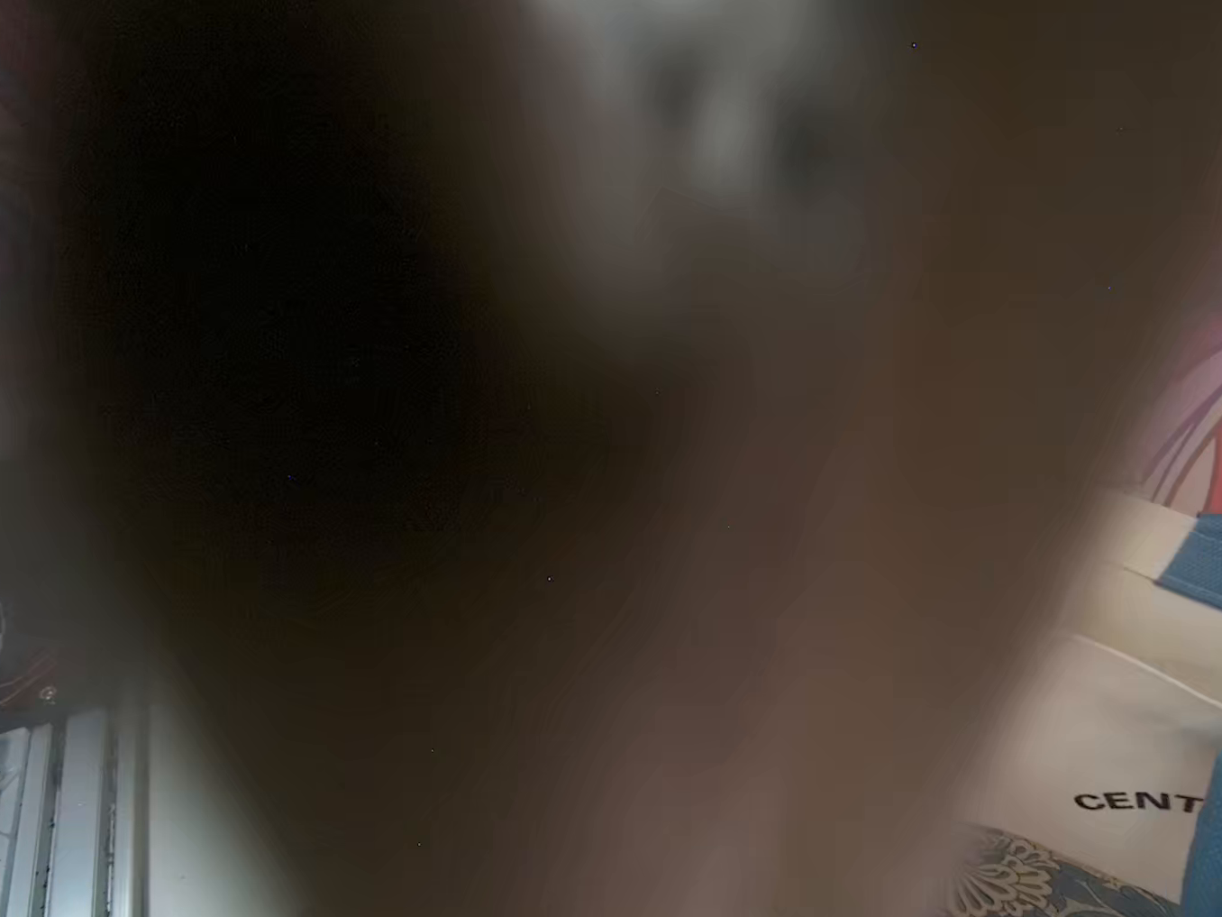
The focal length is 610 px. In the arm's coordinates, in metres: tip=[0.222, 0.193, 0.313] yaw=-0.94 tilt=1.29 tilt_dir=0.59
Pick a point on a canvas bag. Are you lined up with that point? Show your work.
Canvas bag: at (1080, 820)
Going straight down, the gripper lands: below the image
Offset right in the image ≈ 0.258 m
Offset up in the image ≈ 0.094 m
Image right, in the arm's axes = (cos(yaw), sin(yaw)) = (cos(-0.94), sin(-0.94)) = (0.590, -0.808)
Image up, in the arm's axes = (-sin(yaw), cos(yaw)) = (0.808, 0.590)
Move = offset right * image right + offset up * image up = 0.258 * (0.590, -0.808) + 0.094 * (0.808, 0.590) = (0.228, -0.153) m
Target = tip + move = (0.222, 0.193) + (0.228, -0.153) = (0.450, 0.040) m
Length of the move = sqrt(0.228^2 + (-0.153)^2) = 0.275 m
Lined up (within 0.02 m)? 0.275 >= 0.02, so no
